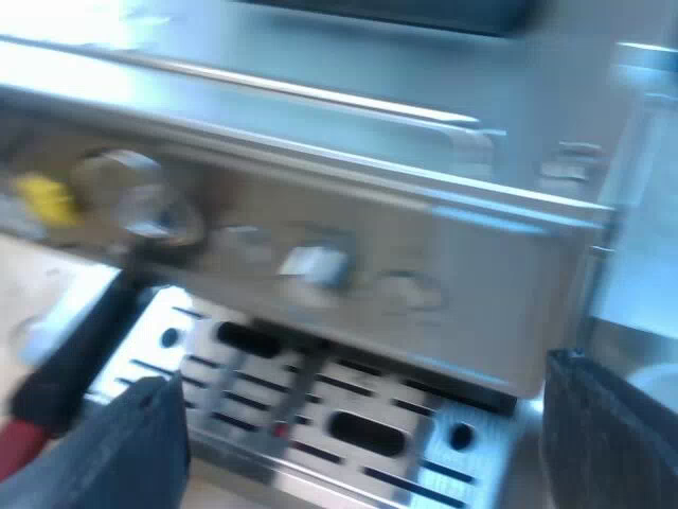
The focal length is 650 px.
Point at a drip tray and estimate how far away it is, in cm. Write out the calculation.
Location: (360, 429)
Opposite edges: (116, 353), (504, 481)
Apparent span = √((504 − 116)² + (481 − 353)²) = 409 px
True span ≈ 28.4 cm
Depth = focal length × true span / apparent span = 650 × 28.4 / 409 = 45.1 cm
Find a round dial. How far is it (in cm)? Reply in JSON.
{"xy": [143, 207], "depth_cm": 24.5}
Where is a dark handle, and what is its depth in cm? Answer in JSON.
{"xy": [66, 366], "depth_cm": 45.2}
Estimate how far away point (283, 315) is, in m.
0.258
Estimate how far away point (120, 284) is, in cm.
50.6
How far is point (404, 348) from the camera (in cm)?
23.9
